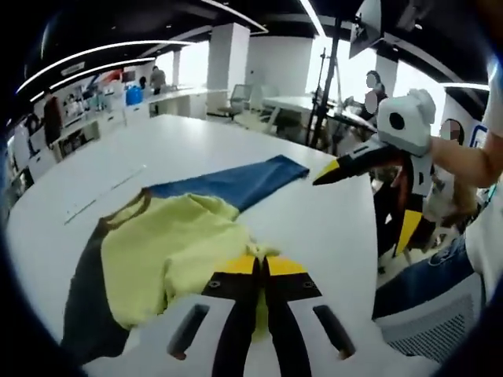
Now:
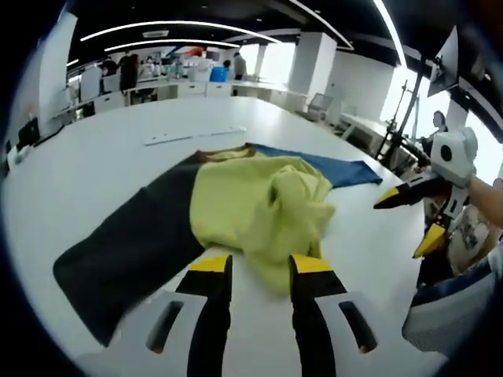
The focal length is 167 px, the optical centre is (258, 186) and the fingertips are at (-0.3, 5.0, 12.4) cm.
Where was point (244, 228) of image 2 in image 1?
[155, 304]
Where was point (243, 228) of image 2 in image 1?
[153, 304]
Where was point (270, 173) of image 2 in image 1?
[165, 224]
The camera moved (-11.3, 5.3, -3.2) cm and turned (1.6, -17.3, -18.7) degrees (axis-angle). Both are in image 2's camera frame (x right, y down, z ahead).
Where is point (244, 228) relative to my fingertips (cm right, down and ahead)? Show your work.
Same point in image 1: (155, 304)
Lens distortion: too large to triangulate
Estimated depth ≈ 20.0 cm
Right of the camera ≈ -1.7 cm
Down from the camera ≈ 5.2 cm
From the fingertips = (right, down, depth) − fingertips = (-1.7, 5.2, 20.0) − (-0.3, 5.0, 12.4) = (-1.4, 0.2, 7.6) cm
Between the fingers? no
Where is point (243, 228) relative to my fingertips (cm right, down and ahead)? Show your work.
Same point in image 1: (153, 304)
Lens distortion: too large to triangulate
Estimated depth ≈ 20.0 cm
Right of the camera ≈ -1.9 cm
Down from the camera ≈ 5.2 cm
From the fingertips = (right, down, depth) − fingertips = (-1.9, 5.2, 20.0) − (-0.3, 5.0, 12.4) = (-1.6, 0.2, 7.6) cm
Between the fingers? no
